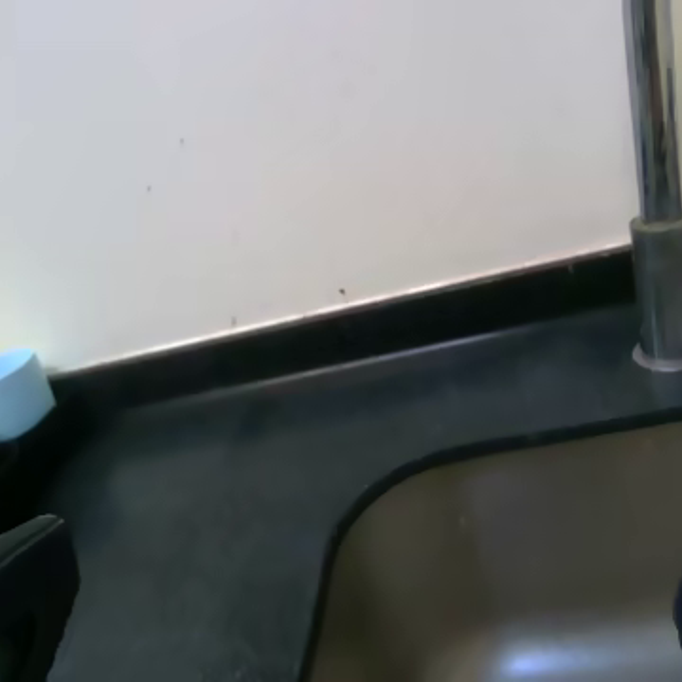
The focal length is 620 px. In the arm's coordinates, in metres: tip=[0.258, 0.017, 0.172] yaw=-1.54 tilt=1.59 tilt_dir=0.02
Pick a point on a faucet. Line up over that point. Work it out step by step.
Faucet: pixel (654, 190)
Where the gripper would land: below the image
Offset right in the image: about 0.150 m
Offset up in the image: about 0.302 m
Image right, in the arm's axes = (cos(yaw), sin(yaw)) = (cos(-1.54), sin(-1.54)) = (0.031, -1.000)
Image up, in the arm's axes = (-sin(yaw), cos(yaw)) = (1.000, 0.031)
Move = offset right * image right + offset up * image up = 0.150 * (0.031, -1.000) + 0.302 * (1.000, 0.031) = (0.307, -0.141) m
New position = tip + move = (0.258, 0.017) + (0.307, -0.141) = (0.565, -0.124) m
Distance to move = sqrt(0.307^2 + (-0.141)^2) = 0.338 m
Lined up before the move (within 0.02 m)? 0.338 >= 0.02, so no
